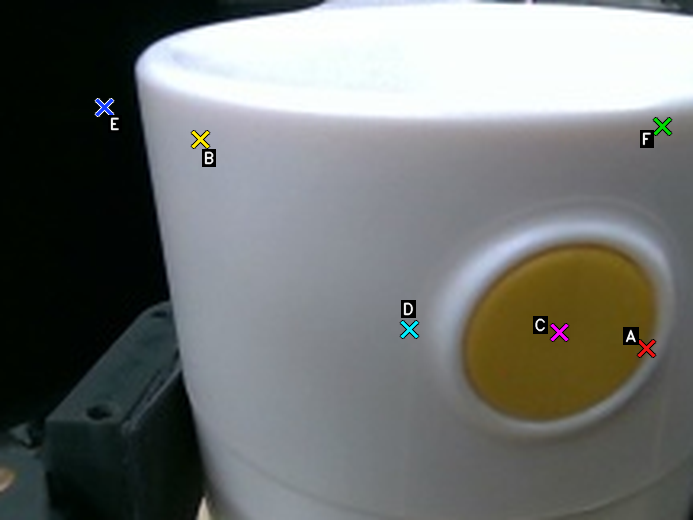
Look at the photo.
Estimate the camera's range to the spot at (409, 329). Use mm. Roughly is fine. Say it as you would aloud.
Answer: fifty-six millimetres
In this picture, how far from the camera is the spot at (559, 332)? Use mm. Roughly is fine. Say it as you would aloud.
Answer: fifty-six millimetres
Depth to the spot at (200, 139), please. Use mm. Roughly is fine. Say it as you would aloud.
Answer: fifty-eight millimetres
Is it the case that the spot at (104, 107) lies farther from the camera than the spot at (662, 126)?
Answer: yes
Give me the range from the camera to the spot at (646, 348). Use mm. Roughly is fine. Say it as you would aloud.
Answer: sixty millimetres
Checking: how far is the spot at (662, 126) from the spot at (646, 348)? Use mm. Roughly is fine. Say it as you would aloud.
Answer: twenty millimetres
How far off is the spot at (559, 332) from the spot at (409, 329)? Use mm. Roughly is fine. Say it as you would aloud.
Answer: twelve millimetres
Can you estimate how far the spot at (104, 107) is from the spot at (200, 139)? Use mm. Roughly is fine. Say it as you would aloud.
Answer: one thousand three hundred ninety millimetres
